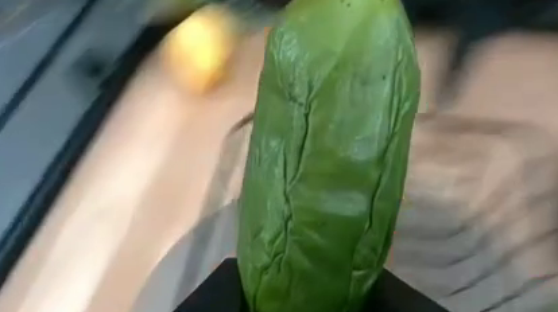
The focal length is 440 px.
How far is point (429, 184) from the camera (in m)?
0.46
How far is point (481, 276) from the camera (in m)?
0.39
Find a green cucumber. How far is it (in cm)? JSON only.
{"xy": [329, 176], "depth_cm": 7.7}
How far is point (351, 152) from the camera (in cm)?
7.6
